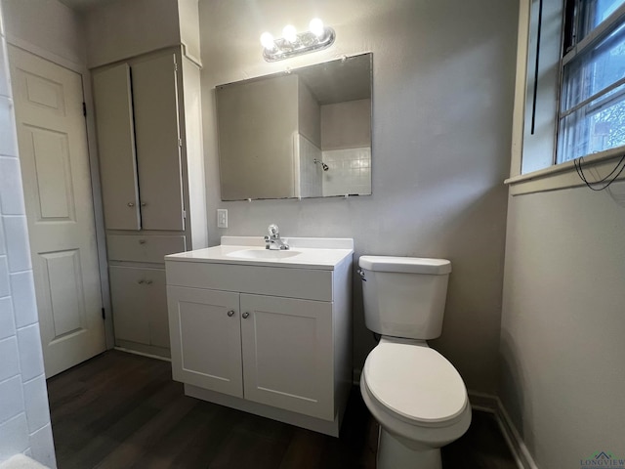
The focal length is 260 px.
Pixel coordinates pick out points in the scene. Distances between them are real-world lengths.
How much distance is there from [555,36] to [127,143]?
7.66 feet

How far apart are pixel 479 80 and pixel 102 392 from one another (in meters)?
2.63

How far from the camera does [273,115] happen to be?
5.12 feet

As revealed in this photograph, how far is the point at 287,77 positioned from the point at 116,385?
2.11 metres

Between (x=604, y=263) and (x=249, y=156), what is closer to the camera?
(x=604, y=263)

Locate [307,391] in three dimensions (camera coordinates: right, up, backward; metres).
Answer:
(-0.02, -0.69, -1.12)

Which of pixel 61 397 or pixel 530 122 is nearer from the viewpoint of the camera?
pixel 530 122

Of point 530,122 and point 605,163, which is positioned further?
point 530,122

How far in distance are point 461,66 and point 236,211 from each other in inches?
57.7

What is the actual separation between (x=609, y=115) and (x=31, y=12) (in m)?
2.85

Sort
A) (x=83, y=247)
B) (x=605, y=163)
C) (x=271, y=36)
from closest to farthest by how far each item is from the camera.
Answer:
(x=605, y=163) → (x=271, y=36) → (x=83, y=247)

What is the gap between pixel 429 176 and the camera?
1.32 metres

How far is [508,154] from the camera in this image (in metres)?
1.21

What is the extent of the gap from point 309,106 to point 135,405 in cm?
192

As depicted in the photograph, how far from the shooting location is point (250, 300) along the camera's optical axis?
46.3 inches

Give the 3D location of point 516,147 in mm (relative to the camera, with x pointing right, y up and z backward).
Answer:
(915, 393, -1152)

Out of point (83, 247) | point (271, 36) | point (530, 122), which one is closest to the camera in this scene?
point (530, 122)

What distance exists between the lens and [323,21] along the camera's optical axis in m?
1.41

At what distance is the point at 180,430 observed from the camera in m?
1.23

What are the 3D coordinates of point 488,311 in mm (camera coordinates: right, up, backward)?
(888, -386, -1291)

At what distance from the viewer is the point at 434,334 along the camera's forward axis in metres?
1.21

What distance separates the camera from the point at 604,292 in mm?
664

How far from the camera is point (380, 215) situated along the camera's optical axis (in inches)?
55.5
